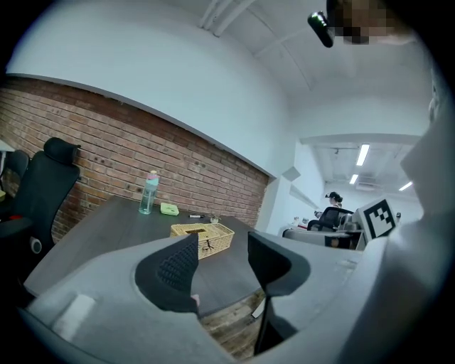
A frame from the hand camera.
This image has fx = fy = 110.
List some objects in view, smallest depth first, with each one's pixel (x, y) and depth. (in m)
yellow wicker basket: [213, 238]; 0.407 m
clear water bottle: [149, 192]; 0.570 m
green case: [166, 208]; 0.714 m

